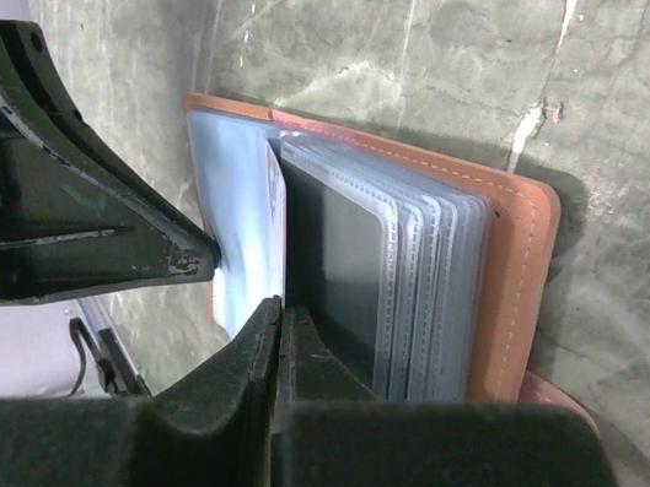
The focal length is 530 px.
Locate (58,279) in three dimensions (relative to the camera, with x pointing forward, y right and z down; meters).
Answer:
(0.203, -0.104, 0.014)

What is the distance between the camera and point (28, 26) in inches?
7.90

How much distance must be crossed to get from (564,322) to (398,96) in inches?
2.43

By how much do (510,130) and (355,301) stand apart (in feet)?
0.160

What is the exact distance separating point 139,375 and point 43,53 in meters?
0.300

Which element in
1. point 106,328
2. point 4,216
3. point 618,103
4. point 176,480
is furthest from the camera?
point 106,328

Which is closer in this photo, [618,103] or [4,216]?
[618,103]

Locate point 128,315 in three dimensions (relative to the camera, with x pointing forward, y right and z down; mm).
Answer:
(423, -159, 58)

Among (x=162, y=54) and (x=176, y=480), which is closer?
(x=176, y=480)

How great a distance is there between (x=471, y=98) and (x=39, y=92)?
16.5 cm

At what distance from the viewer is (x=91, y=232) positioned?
0.647 feet

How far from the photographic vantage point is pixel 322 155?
0.134 m

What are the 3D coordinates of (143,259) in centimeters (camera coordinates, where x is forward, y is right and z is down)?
(20.6, -7.1, 0.6)

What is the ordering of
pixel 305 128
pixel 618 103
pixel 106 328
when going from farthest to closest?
1. pixel 106 328
2. pixel 305 128
3. pixel 618 103

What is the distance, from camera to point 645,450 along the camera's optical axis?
0.097 m

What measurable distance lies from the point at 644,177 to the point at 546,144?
18 millimetres

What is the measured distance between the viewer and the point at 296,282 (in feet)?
0.502

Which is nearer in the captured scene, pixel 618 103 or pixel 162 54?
pixel 618 103

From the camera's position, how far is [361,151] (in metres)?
0.136

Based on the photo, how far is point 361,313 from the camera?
0.120 meters

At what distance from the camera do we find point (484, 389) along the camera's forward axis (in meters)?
0.116

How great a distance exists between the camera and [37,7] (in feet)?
1.442
